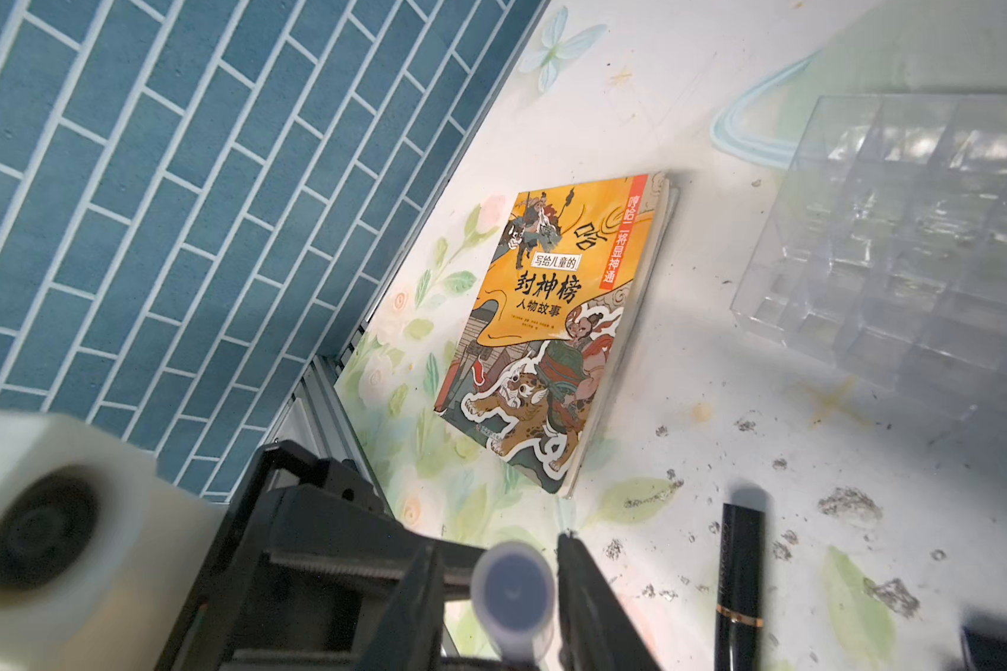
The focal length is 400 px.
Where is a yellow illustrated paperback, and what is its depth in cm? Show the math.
Location: (526, 390)
Endpoints: (500, 455), (608, 180)
Size in the image = sqrt((608 - 500)^2 + (455 - 180)^2) = 295 px
Physical size: about 22.8 cm
Depth = focal length * physical size / size in the image = 400 * 22.8 / 295 = 30.9 cm
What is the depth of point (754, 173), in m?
0.278
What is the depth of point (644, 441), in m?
0.270
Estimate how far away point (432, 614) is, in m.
0.079
